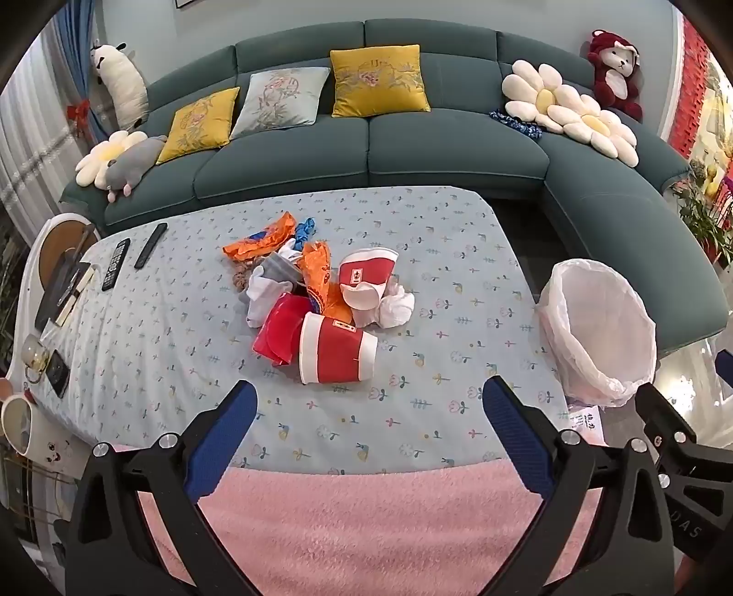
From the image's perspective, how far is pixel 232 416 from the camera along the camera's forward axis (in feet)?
0.290

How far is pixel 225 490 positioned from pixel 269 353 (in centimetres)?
17.8

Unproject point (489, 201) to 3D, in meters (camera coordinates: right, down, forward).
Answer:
(0.596, -0.467, 1.233)

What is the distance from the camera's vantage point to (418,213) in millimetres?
528

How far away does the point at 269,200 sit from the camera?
0.604m

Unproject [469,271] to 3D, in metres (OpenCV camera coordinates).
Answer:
(0.162, -0.041, 0.429)

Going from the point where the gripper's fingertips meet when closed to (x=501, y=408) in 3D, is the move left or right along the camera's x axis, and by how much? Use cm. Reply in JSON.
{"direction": "right", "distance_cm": 5.1}

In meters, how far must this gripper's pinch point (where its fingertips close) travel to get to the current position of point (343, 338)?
0.183

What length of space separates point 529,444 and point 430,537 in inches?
8.45

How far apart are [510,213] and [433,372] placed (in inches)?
45.92

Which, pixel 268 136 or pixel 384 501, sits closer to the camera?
pixel 384 501

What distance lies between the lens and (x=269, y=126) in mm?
1007

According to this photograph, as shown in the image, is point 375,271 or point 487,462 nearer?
point 487,462

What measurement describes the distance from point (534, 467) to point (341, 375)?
0.881ft

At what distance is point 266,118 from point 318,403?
1.189 metres

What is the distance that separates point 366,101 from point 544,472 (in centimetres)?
131.8

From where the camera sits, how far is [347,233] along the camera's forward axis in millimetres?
505

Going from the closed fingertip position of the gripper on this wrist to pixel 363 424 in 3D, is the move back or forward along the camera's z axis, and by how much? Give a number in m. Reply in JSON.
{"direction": "forward", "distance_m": 0.171}

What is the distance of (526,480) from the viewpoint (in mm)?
66

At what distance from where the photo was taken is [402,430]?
29.4 centimetres

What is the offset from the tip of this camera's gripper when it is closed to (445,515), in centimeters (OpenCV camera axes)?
(7.4, 17.2, 7.2)

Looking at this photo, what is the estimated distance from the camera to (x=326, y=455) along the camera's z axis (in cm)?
28.1

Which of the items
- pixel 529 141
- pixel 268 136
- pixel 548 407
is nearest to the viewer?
pixel 548 407

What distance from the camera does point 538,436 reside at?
6.7 cm

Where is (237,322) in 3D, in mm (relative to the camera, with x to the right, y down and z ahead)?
(-201, 38, 401)

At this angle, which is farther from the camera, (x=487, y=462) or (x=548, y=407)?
(x=548, y=407)

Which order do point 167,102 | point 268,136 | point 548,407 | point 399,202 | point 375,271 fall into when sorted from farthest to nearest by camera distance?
point 167,102
point 268,136
point 399,202
point 375,271
point 548,407
